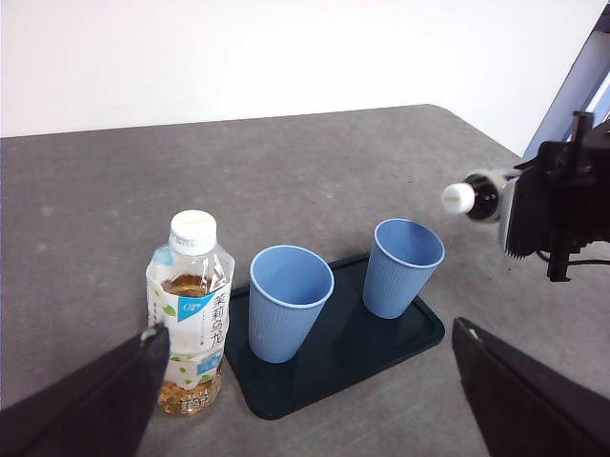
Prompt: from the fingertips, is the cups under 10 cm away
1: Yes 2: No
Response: 2

